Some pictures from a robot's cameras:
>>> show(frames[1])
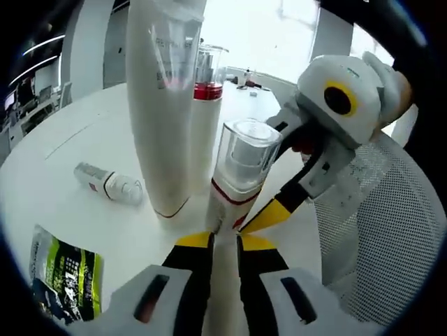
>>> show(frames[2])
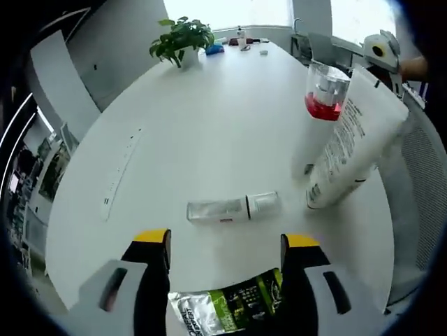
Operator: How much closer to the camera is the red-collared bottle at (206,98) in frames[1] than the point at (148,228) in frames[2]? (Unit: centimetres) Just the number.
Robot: 9.4
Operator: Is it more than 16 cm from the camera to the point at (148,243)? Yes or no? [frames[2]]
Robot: No.
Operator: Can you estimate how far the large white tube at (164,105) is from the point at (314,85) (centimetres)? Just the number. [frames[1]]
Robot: 10.1
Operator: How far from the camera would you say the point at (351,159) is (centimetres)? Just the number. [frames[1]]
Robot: 9.9
